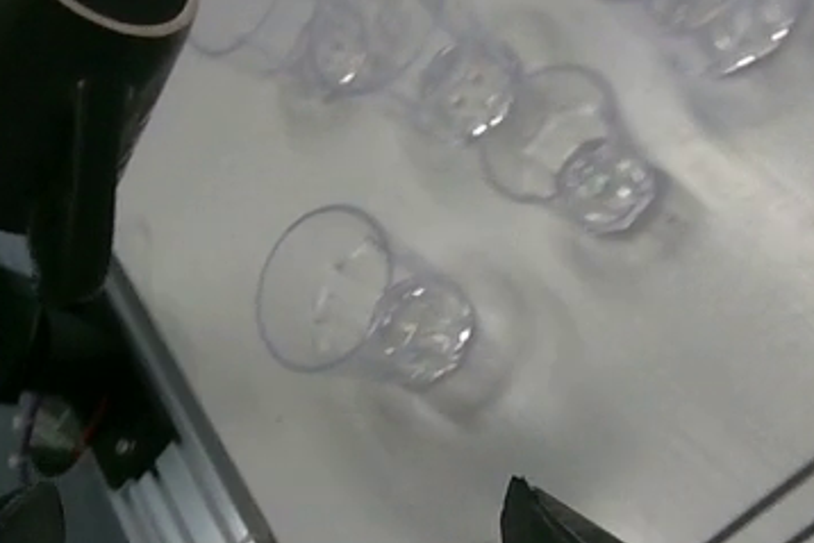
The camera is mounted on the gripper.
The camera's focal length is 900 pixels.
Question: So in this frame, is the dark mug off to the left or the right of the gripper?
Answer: Left.

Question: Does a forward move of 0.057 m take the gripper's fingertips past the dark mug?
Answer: No.

